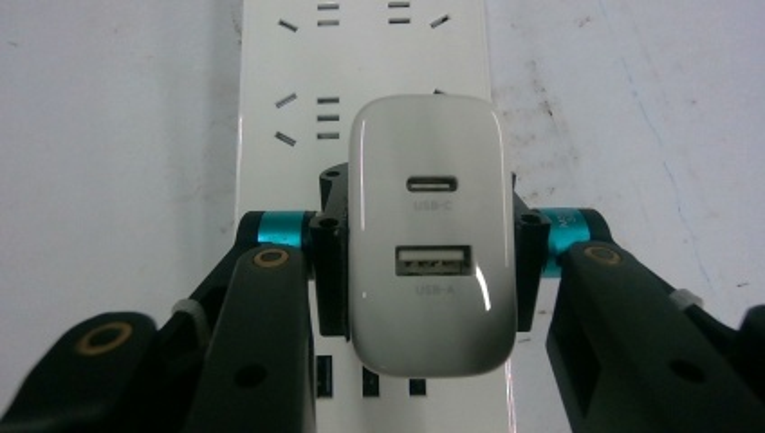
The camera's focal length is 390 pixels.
How much distance separates the camera from the white USB charger seen at (432, 235), in mm? Reply in plain English.
Answer: Maybe 79 mm.
How far from the camera would you say the strip seen at (361, 55) is, in mm? Reply in plain English.
Answer: 136 mm from the camera.
Straight-line distance, the white USB charger seen at (432, 235) to the strip seen at (361, 55), in mm? Reply in plain English.
Answer: The distance is about 84 mm.
Does the white USB charger seen at (432, 235) measure wider than 23 mm across?
Answer: yes
